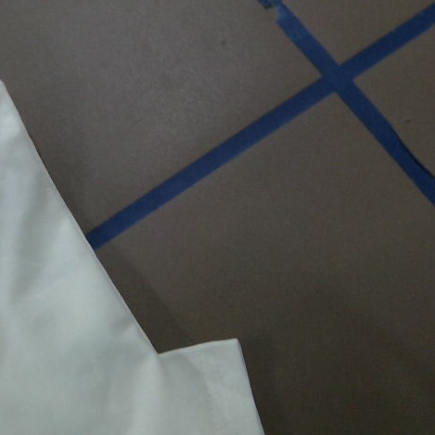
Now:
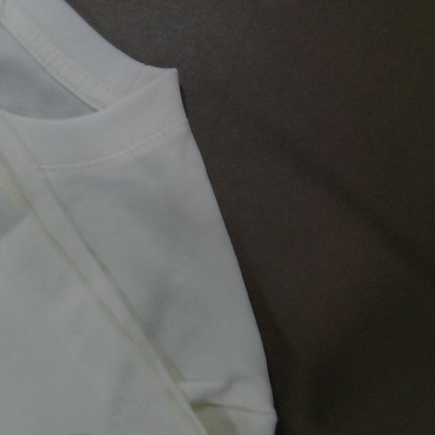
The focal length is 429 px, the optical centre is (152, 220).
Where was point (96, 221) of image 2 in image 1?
out of view
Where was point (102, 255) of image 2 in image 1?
out of view
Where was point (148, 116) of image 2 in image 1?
out of view
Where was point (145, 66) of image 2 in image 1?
out of view
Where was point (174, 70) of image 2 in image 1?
out of view
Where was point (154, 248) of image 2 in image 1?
out of view
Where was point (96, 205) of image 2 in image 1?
out of view
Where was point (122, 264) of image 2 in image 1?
out of view
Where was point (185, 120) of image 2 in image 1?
out of view
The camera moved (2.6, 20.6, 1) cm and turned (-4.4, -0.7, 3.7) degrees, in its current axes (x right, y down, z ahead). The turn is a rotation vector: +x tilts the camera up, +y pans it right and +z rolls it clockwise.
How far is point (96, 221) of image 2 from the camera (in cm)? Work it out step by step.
In image 1: out of view, so can't triangulate
Estimated depth ≈ 18.0 cm
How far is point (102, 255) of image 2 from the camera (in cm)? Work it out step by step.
In image 1: out of view, so can't triangulate
Estimated depth ≈ 17.8 cm
